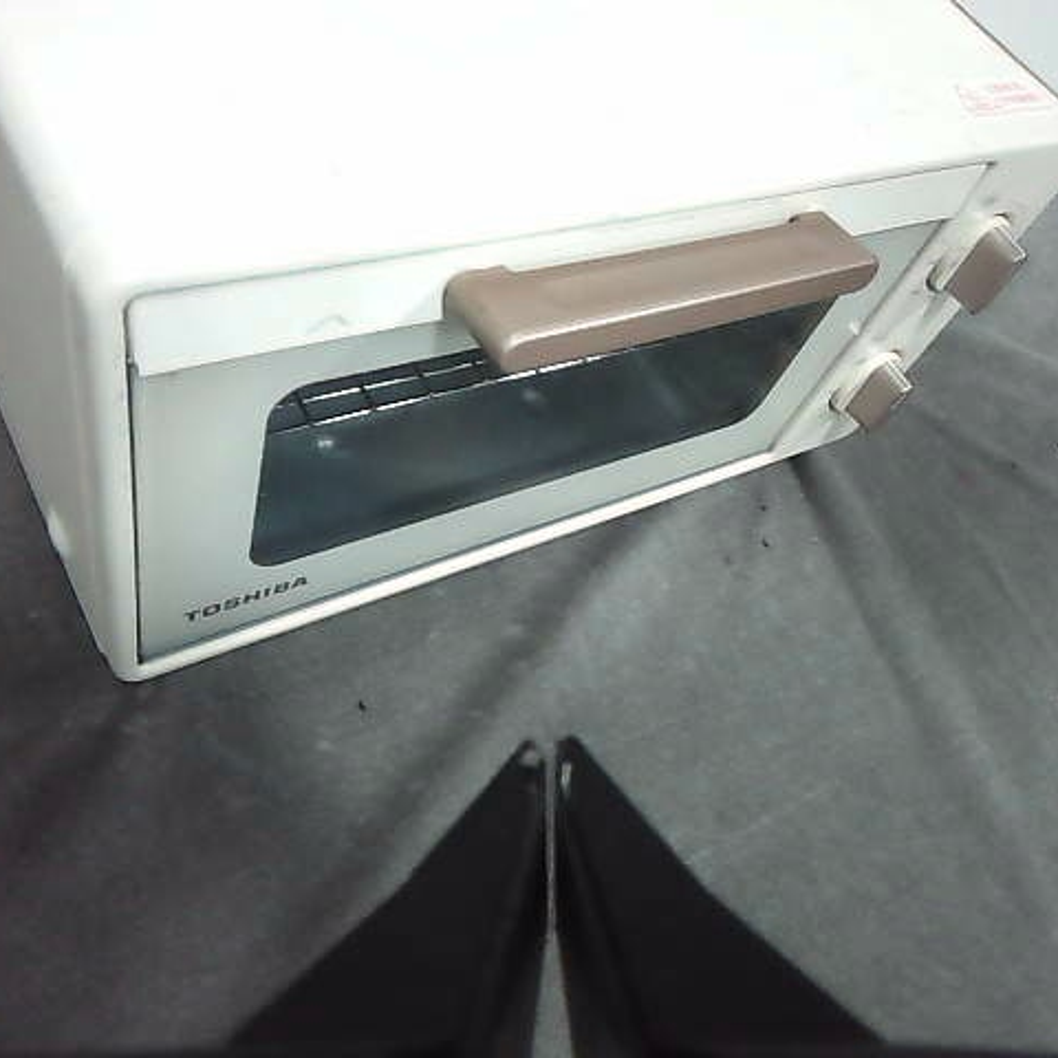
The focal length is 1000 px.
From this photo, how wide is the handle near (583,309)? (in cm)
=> 2.5 cm
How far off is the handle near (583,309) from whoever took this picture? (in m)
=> It's 0.250 m away.
